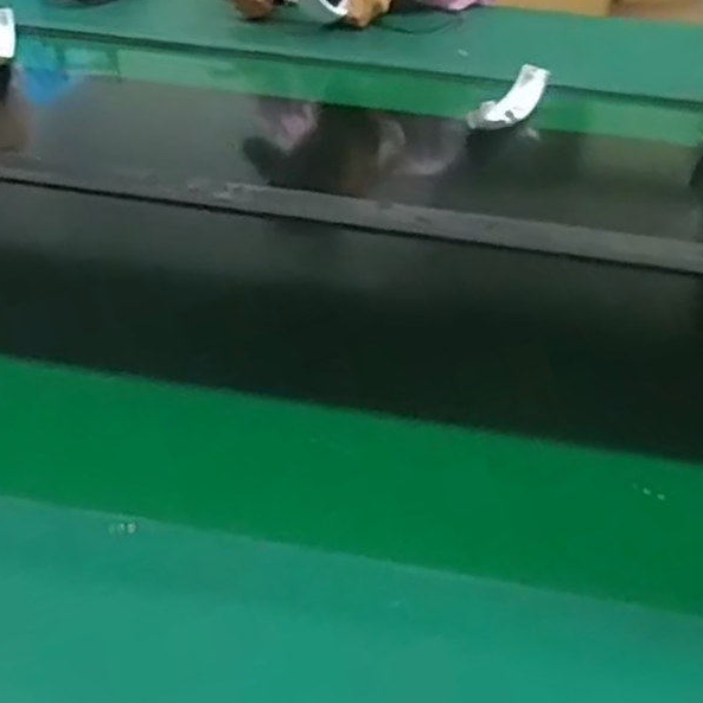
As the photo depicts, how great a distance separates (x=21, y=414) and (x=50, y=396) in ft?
0.08

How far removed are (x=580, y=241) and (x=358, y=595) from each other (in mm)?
502

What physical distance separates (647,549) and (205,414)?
1.127 feet

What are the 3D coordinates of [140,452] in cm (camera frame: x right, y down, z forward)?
(-15.2, 7.2, 69.5)

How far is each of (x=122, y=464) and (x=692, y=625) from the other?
16.26 inches

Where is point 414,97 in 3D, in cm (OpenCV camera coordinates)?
(11.0, -44.7, 151.1)

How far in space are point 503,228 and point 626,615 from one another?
19.34 inches

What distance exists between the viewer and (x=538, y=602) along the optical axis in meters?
0.52

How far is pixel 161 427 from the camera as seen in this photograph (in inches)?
27.74

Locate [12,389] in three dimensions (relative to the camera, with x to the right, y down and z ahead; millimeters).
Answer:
(-249, 25, 712)

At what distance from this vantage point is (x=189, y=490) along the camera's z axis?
26.91 inches

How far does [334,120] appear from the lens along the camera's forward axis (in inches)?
69.47

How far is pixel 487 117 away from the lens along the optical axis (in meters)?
1.12

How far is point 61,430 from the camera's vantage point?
69.3cm

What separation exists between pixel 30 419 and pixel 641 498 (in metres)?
0.44

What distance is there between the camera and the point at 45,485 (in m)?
0.67

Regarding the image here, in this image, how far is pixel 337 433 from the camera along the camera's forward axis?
2.132 feet

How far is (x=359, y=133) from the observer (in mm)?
1804
